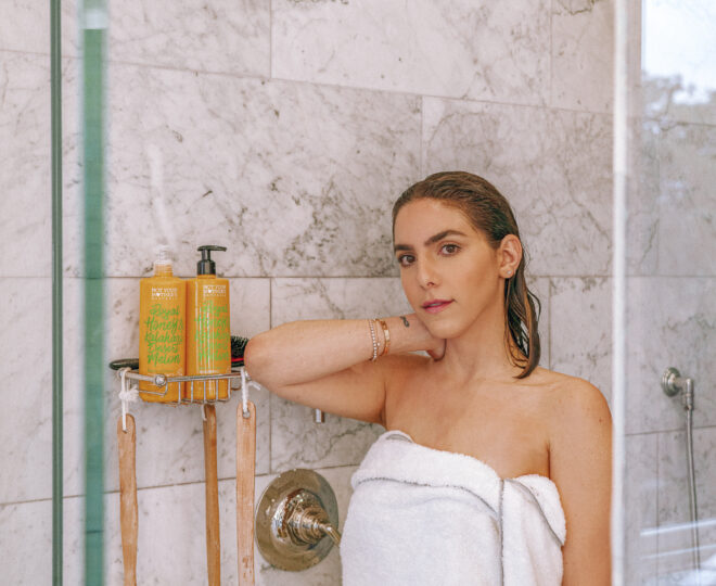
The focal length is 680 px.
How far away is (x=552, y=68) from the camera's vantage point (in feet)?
3.19

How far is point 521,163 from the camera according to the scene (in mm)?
1087

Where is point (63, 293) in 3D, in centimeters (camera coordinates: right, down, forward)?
(-29, 0, 66)

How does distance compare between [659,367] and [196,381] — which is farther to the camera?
[196,381]

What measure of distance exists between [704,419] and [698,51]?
0.20 metres

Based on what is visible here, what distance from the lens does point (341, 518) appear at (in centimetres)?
133

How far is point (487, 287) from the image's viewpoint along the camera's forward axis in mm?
1152

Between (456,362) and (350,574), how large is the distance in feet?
1.35

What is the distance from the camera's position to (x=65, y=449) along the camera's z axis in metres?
0.65

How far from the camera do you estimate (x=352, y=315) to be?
1.34m

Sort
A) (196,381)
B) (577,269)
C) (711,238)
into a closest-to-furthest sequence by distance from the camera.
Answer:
(711,238) → (577,269) → (196,381)

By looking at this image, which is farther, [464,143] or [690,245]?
[464,143]

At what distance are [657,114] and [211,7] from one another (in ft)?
3.27

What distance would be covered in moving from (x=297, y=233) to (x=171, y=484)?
513 mm

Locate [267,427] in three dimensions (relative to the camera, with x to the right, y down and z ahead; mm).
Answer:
(-172, 255, 1297)

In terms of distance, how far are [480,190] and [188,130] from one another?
52cm

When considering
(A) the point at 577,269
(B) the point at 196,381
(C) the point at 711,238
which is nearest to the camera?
(C) the point at 711,238

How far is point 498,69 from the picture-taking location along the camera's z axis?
3.63 ft

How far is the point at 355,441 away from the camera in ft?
4.51

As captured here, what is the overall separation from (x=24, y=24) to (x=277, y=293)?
645mm

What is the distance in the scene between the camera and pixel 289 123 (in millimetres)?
1283

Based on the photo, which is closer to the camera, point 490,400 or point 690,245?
point 690,245

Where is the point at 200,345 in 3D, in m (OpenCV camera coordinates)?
(-0.26, 0.09, 1.13)
